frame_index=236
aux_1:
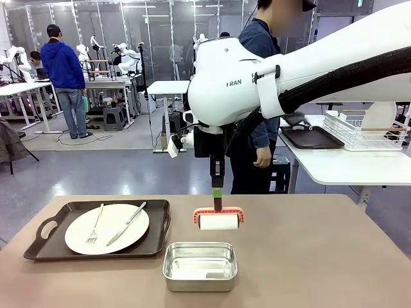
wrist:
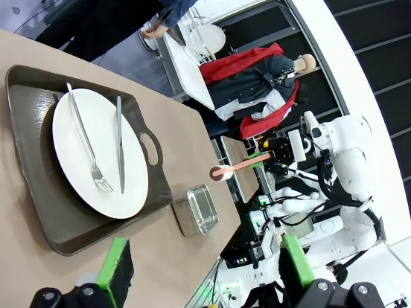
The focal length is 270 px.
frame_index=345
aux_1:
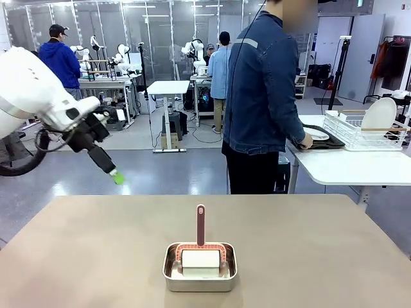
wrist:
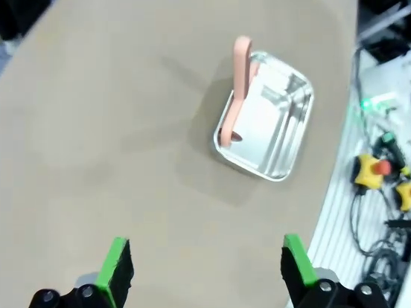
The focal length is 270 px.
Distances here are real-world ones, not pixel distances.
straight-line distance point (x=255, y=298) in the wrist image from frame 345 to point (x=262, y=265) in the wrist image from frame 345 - 0.057 metres
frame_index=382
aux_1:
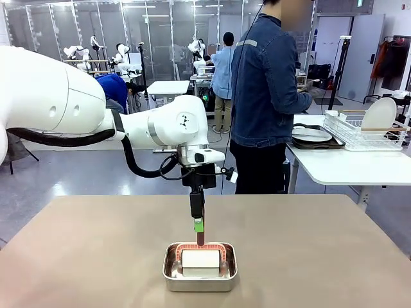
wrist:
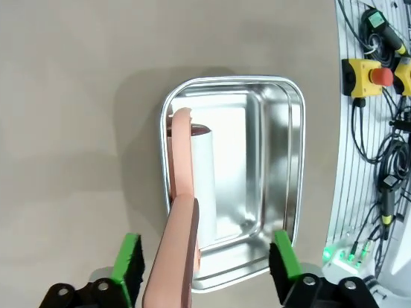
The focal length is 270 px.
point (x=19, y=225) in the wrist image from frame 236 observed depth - 0.274 metres
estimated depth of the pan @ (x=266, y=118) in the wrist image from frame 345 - 0.449 metres
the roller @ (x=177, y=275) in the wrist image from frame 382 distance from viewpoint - 0.108 metres
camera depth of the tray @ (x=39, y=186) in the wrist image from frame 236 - 0.329 metres
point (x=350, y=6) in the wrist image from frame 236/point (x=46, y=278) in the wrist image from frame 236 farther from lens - point (x=350, y=6) in the wrist image from frame 236
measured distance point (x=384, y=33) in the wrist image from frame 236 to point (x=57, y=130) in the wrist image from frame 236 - 5.252 metres
